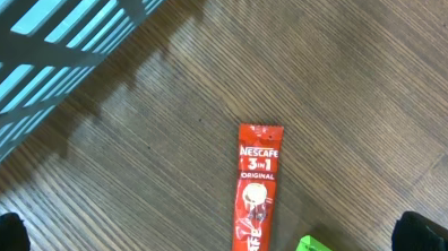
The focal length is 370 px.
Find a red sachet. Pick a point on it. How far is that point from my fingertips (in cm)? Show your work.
Where the fingertips would meet: pixel (209, 233), depth ≈ 9.5 cm
Red sachet: pixel (260, 137), depth ≈ 28.5 cm
Ahead = object depth - fingertip depth = 28.5 - 9.5 = 19.0 cm
Right of the fingertips ≈ 3.8 cm
Down from the fingertips ≈ -0.8 cm
Distance = sqrt(ahead^2 + right^2 + down^2) = sqrt(19.0^2 + 3.8^2 + (-0.8)^2) = 19.4 cm
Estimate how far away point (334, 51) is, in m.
0.295
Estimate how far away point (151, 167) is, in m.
0.289
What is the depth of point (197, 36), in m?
0.290
